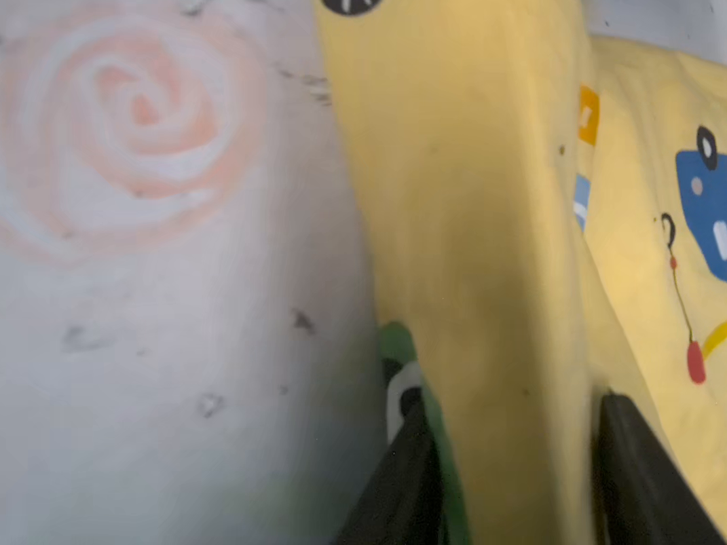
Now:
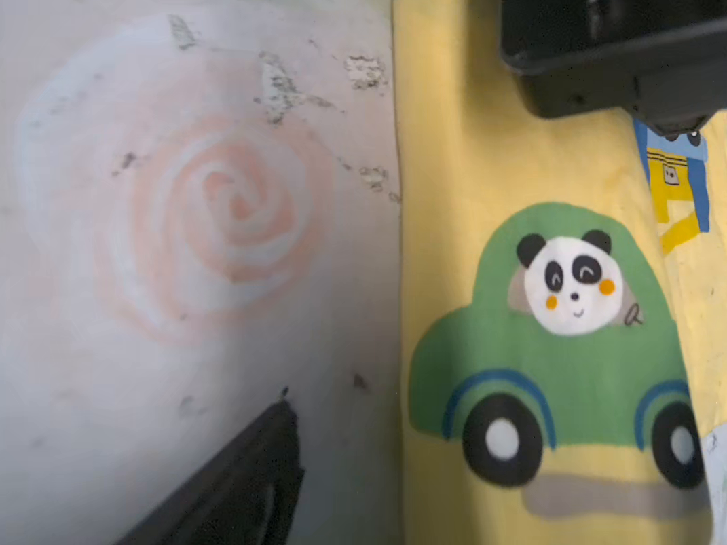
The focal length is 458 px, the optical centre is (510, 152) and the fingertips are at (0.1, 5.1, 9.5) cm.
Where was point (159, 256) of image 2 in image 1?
[35, 159]
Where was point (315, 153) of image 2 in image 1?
[245, 54]
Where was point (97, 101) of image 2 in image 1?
out of view
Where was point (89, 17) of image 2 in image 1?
out of view
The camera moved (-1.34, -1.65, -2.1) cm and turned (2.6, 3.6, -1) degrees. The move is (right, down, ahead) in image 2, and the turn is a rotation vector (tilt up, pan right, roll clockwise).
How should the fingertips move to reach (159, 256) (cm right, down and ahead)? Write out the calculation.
Match in image 1: (35, 159)
Lens distortion: small
With the camera's turn undone = (35, 159) rotated by (-2.6, -3.6, 1) degrees = (-30, 172)
Disparity in x = -30 - 159 = -189 px
Pixels from centre = -30 - 510 = -540 px
Depth = (focal length · move right - pixels from centre · move ahead) / disparity = (458 · (-1.34) - (-540) · (-2.1)) / (-189) = (-613.72 - 1134) / (-189) = -1747.72 / (-189) = 9.2 cm
Right of the camera = (x - centre x) · depth / focal length = (159 - 510) · 9.2 / 458 = -7.1 cm
Down from the camera = (y - centre y) · depth / focal length = (256 - 152) · 9.2 / 458 = 2.1 cm
Offset = (right, down, depth) - fingertips = (-7.1, 2.1, 9.2) - (0.1, 5.1, 9.5) = (-7.2, -3.0, -0.3) cm
If I closed now, would that point be between the fingertips? no
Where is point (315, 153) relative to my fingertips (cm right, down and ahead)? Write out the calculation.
Match in image 1: (245, 54)
Lens distortion: small
With the camera's turn undone = (245, 54) rotated by (-2.6, -3.6, 1) degrees = (209, 67)
Disparity in x = 209 - 315 = -106 px
Pixels from centre = 209 - 510 = -301 px
Depth = (focal length · move right - pixels from centre · move ahead) / disparity = (458 · (-1.34) - (-301) · (-2.1)) / (-106) = (-613.72 - 632.1) / (-106) = -1245.82 / (-106) = 11.8 cm
Right of the camera = (x - centre x) · depth / focal length = (315 - 510) · 11.8 / 458 = -5.0 cm
Down from the camera = (y - centre y) · depth / focal length = (153 - 152) · 11.8 / 458 = 0.0 cm
Offset = (right, down, depth) - fingertips = (-5.0, 0.0, 11.8) - (0.1, 5.1, 9.5) = (-5.1, -5.1, 2.3) cm
If I closed now, would that point be between the fingertips? no
